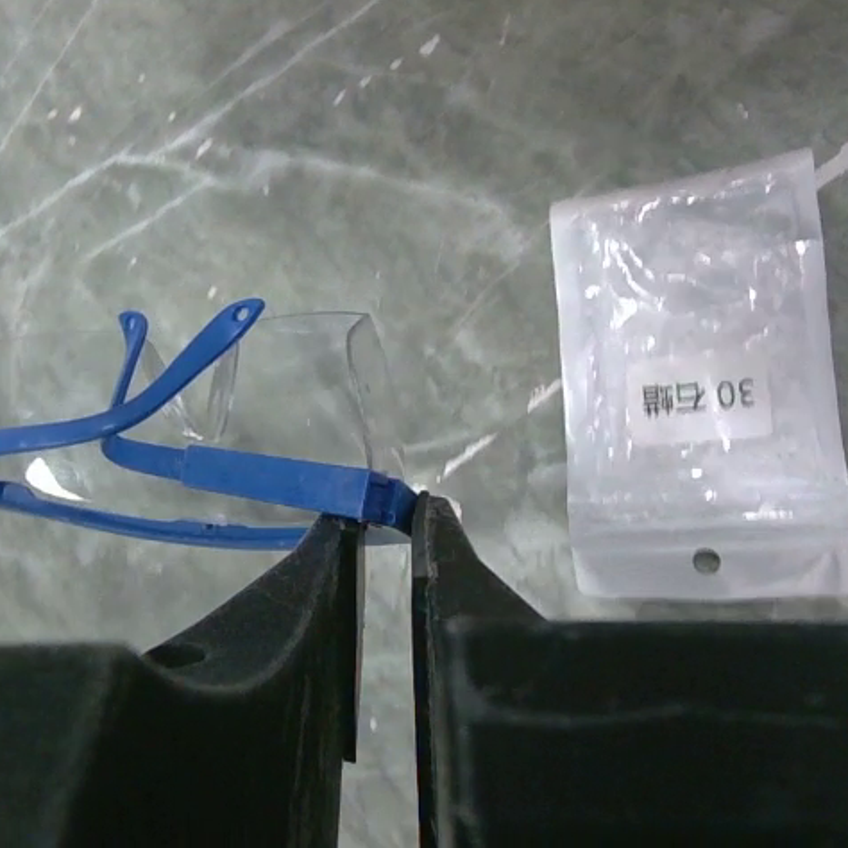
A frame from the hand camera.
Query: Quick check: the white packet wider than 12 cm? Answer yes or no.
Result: no
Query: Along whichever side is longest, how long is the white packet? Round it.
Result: 10 cm
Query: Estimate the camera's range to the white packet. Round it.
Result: 17 cm
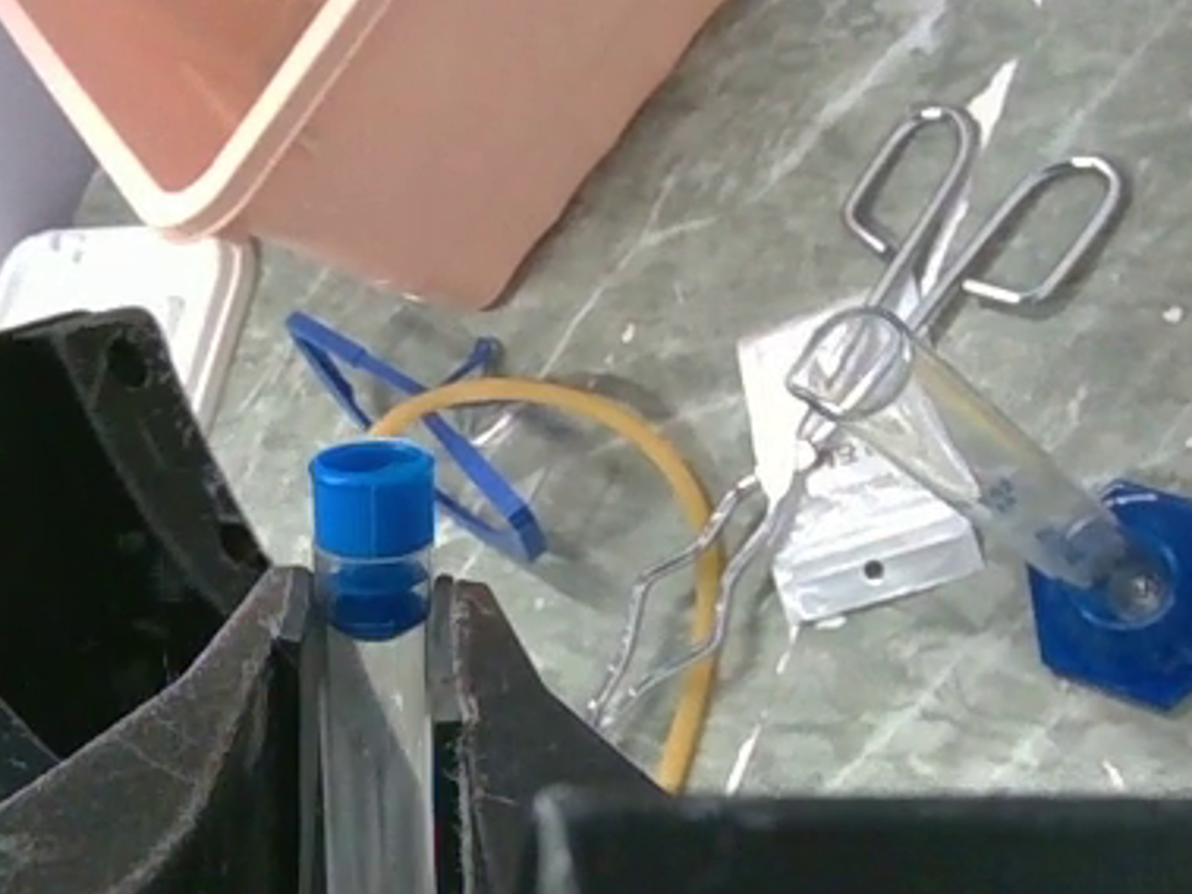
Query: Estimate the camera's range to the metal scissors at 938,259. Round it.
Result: 40 cm
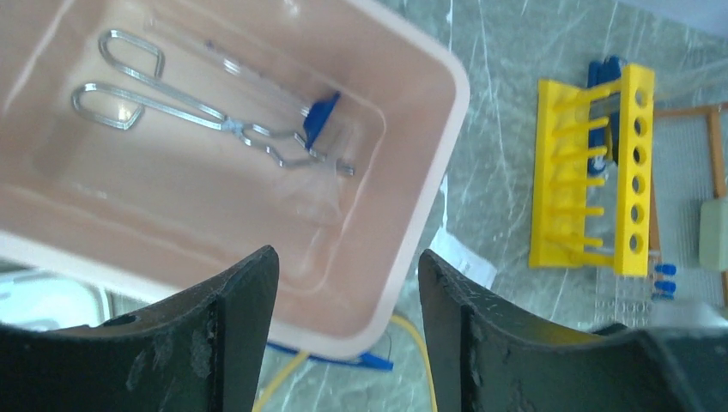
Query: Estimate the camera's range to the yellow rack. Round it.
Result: 44 cm
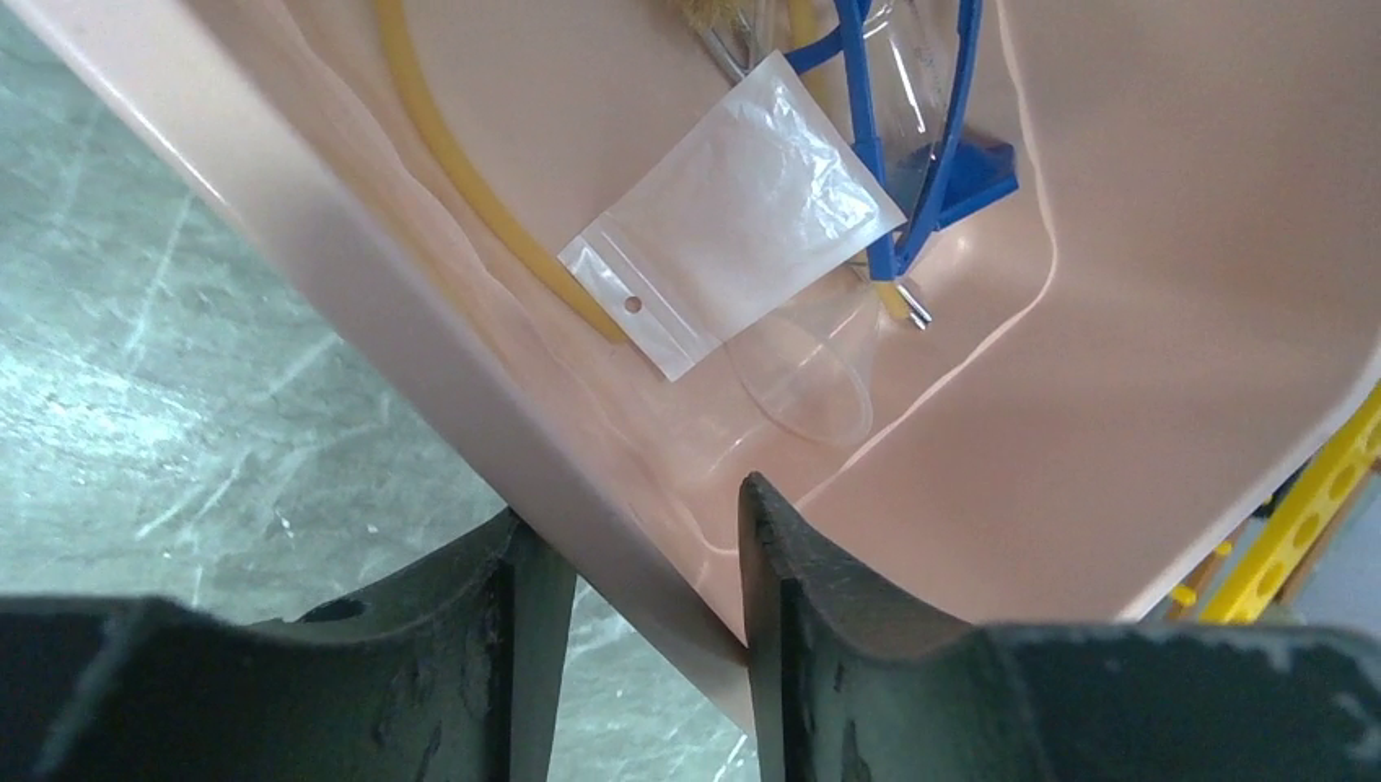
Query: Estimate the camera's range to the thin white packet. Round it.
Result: 21 cm
